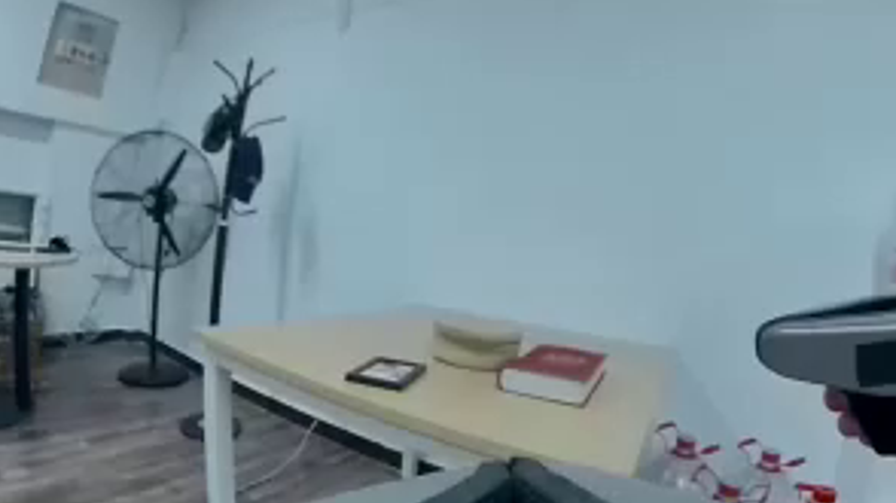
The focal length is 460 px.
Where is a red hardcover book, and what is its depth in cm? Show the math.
Position in the image: (553, 373)
Edges: (511, 365), (598, 381)
Size in the image = sqrt((598 - 511)^2 + (381 - 365)^2) = 88 px
Physical size ≈ 17.0 cm
Distance from the camera = focal length * physical size / size in the image = 460 * 17.0 / 88 = 88.9 cm
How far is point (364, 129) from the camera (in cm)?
201.1
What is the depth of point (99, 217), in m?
2.050
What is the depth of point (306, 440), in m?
1.947
